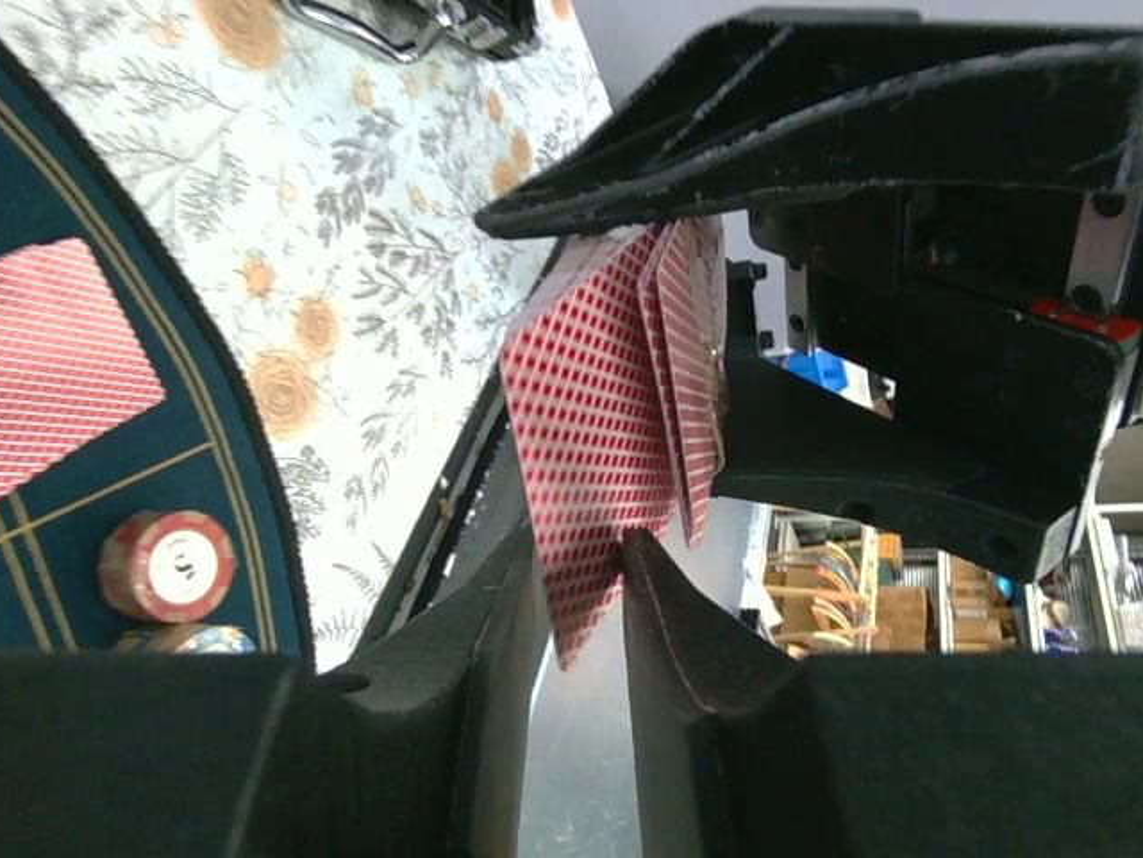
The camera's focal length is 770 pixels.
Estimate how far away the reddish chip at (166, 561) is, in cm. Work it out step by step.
Physical size ≈ 3.8 cm
Endpoints: (166, 513), (166, 622)
Size in the image = 622 − 513 = 109 px
Depth = focal length × physical size ÷ size in the image = 770 × 3.8 ÷ 109 = 26.8 cm
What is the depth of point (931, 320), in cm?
17.5
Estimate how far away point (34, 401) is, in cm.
24.9
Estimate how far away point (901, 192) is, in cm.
16.9
